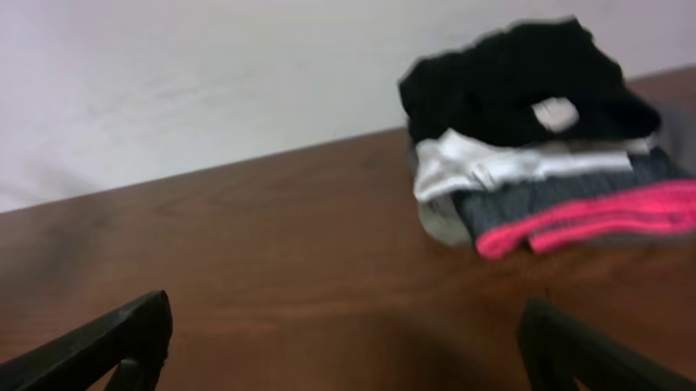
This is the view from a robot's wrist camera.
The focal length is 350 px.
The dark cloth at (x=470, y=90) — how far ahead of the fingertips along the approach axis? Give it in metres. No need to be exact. 0.24 m.
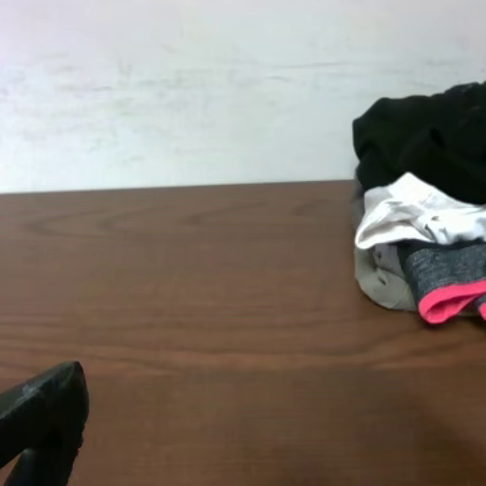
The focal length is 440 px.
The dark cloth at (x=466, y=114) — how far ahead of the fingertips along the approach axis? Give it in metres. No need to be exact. 0.34 m.
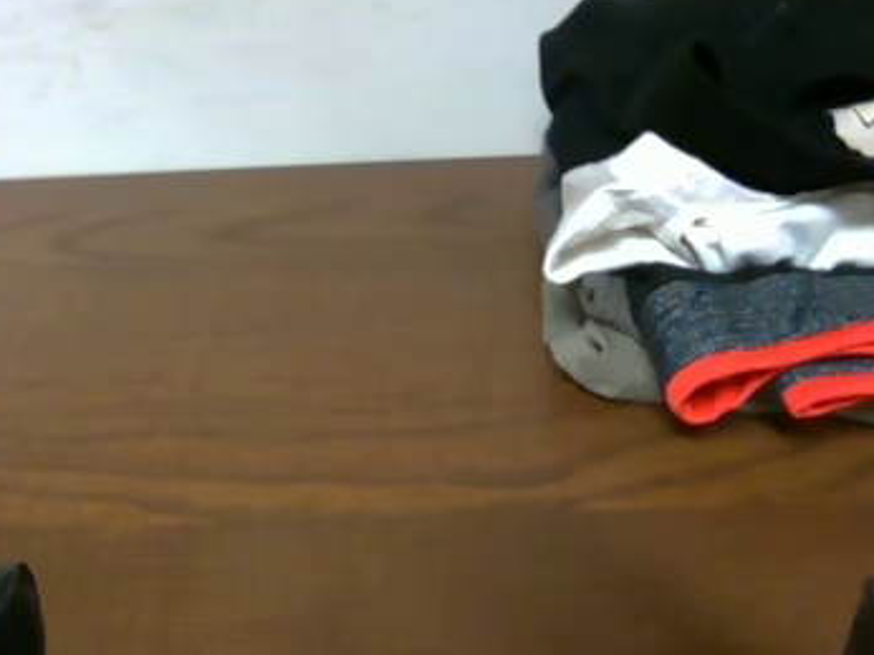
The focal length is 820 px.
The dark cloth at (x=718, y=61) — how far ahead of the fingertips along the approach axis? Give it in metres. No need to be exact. 0.26 m.
